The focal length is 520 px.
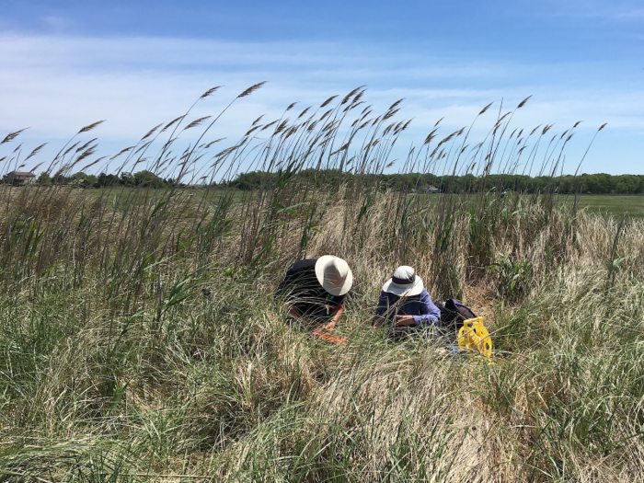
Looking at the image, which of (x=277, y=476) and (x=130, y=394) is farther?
(x=130, y=394)

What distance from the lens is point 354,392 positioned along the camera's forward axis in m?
2.48

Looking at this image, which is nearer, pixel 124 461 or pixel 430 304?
pixel 124 461

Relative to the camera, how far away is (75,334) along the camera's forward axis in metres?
3.03

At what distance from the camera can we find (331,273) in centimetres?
414

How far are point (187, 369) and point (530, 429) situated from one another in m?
1.89

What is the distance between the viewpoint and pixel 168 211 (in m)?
4.29

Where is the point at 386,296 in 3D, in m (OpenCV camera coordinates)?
(0.51, 0.44, 4.11)

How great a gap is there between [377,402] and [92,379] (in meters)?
1.54

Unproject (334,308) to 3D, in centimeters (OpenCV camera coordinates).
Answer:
(10, 55, 425)

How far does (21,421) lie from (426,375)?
2.01 meters

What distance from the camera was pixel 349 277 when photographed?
4.29m

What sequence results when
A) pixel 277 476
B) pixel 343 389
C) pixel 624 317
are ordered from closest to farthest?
1. pixel 277 476
2. pixel 343 389
3. pixel 624 317

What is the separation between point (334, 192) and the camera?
19.8 feet

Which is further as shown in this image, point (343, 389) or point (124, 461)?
point (343, 389)

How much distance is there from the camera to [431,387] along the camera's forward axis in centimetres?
266

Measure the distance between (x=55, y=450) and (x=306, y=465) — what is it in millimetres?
1048

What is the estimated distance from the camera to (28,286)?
3639 millimetres

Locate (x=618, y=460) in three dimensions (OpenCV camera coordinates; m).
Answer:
(1.40, 1.04, 2.46)

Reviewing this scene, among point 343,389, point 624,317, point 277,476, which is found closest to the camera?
point 277,476

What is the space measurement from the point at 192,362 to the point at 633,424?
2398 mm

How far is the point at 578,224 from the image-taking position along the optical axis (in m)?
6.00

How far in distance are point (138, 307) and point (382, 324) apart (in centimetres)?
172
